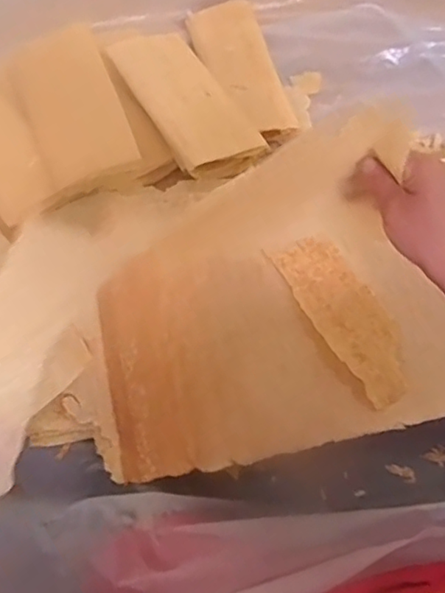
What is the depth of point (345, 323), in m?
0.628
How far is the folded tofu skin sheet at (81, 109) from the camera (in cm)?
80.1
